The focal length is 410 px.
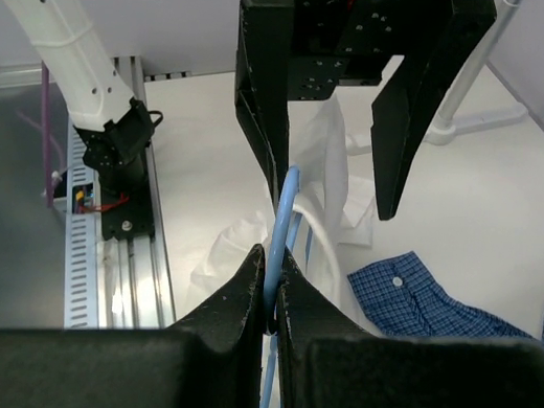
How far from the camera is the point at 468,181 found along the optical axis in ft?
2.186

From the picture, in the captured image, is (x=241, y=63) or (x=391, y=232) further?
(x=391, y=232)

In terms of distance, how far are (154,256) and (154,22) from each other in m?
0.446

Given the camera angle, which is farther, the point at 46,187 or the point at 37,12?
the point at 46,187

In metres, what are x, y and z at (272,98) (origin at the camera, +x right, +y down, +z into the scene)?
(0.000, -0.049, 0.192)

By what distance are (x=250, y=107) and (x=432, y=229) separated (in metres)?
0.467

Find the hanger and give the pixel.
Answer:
(282, 214)

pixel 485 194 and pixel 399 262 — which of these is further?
pixel 485 194

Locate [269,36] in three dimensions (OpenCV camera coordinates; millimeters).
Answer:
(-1, -70, 169)

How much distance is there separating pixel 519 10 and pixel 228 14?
0.572m

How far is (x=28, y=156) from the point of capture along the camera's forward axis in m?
0.636

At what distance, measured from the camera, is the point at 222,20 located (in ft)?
2.529

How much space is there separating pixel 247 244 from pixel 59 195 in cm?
28.9

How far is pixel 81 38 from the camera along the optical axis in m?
0.416

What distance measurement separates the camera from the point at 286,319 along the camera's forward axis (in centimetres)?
8.4

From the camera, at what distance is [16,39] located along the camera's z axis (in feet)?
2.286

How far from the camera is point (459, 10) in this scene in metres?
0.168

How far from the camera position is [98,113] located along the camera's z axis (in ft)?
1.525
